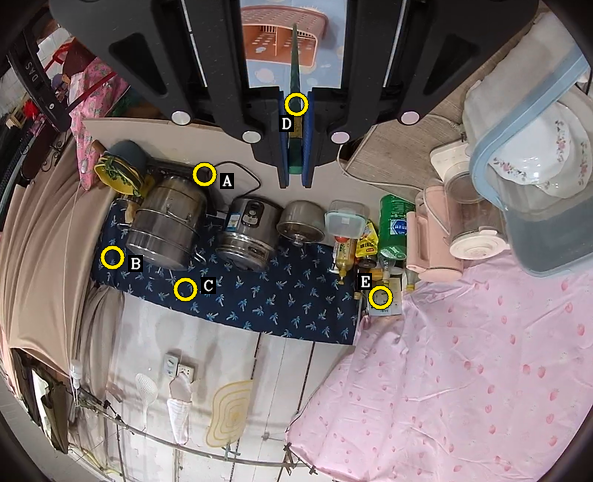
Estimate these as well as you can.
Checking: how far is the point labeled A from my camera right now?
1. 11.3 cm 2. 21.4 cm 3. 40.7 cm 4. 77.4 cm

4

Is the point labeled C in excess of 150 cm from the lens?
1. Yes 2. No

2

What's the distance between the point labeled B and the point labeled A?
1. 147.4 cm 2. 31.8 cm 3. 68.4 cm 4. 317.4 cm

3

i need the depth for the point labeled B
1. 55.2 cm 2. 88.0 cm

2

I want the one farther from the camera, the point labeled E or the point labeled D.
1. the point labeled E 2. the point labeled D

1

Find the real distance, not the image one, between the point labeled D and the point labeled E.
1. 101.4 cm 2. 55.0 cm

1

